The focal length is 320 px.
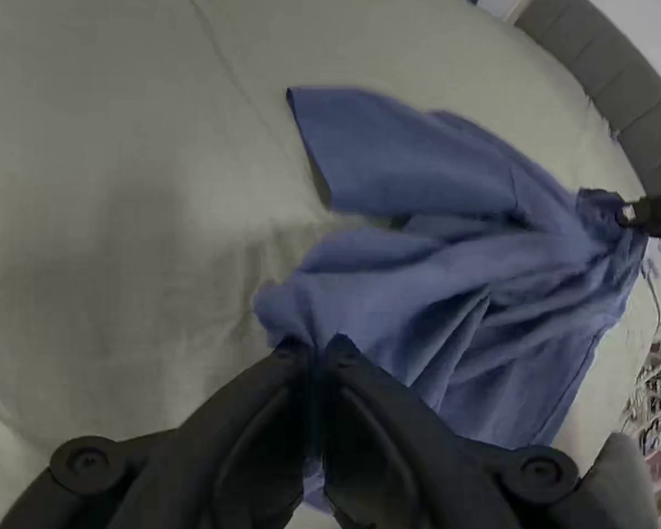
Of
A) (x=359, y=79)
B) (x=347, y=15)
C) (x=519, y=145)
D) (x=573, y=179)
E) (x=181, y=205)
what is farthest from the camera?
(x=573, y=179)

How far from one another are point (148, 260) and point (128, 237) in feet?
0.063

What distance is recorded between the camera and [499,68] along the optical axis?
50.4 cm

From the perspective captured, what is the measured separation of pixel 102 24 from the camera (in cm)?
18.6

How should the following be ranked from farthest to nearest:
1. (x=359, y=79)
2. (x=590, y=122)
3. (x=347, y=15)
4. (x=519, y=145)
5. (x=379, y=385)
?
(x=590, y=122), (x=519, y=145), (x=347, y=15), (x=359, y=79), (x=379, y=385)

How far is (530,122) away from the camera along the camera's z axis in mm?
449

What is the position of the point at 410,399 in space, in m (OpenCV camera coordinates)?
(0.020, 0.036, 0.078)

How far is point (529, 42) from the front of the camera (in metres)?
0.785

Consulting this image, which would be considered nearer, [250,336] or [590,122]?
[250,336]

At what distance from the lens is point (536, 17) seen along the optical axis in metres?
0.777

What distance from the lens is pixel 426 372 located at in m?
0.180

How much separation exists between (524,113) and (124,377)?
2.081 feet

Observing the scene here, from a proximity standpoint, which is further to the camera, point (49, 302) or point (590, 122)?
point (590, 122)

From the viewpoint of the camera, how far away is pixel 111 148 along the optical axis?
0.539 ft

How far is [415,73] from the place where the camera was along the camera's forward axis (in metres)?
0.341

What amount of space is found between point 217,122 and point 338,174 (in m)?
0.097

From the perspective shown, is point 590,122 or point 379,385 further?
point 590,122

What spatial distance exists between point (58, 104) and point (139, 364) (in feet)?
0.628

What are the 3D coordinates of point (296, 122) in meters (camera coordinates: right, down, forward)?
(-0.026, -0.111, 0.230)

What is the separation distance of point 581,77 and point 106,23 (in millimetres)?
1263

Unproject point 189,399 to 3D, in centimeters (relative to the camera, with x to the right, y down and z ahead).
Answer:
(-7.0, 7.2, 14.6)

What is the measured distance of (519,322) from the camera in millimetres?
221

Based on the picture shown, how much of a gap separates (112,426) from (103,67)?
0.832 ft
